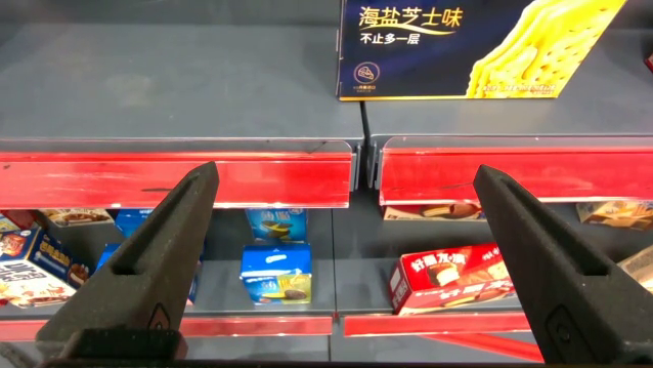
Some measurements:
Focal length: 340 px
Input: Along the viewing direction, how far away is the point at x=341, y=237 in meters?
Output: 0.639 m
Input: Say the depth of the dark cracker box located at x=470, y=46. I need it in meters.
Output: 0.202 m
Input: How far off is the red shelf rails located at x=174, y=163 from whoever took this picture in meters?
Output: 0.211 m
